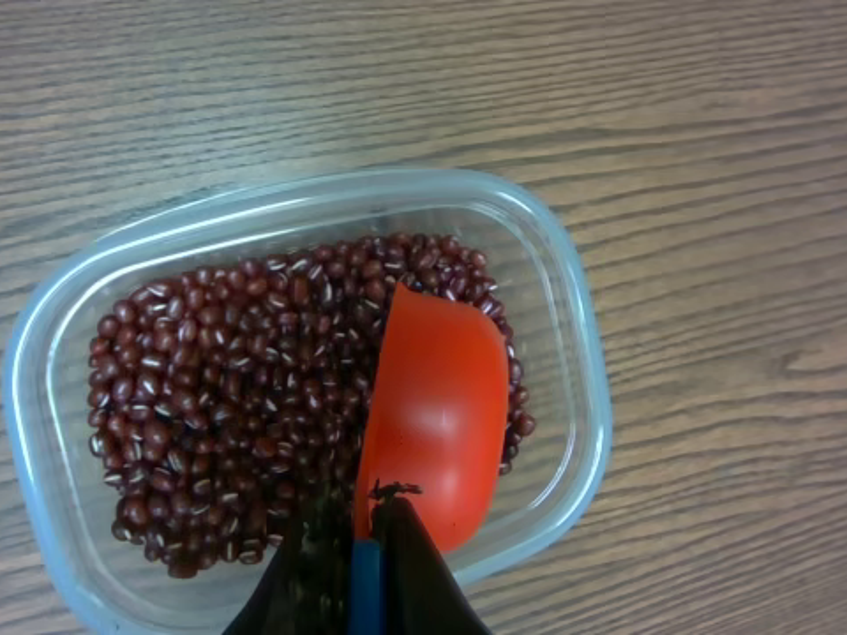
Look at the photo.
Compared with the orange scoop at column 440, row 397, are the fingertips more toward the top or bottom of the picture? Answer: The fingertips are nearer the bottom of the picture than the orange scoop at column 440, row 397.
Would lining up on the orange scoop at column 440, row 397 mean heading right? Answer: yes
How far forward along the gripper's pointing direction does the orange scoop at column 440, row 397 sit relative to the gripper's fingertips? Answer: 3.3cm or so.
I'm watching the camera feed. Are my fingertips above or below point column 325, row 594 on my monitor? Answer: The fingertips appear above point column 325, row 594 in the picture.
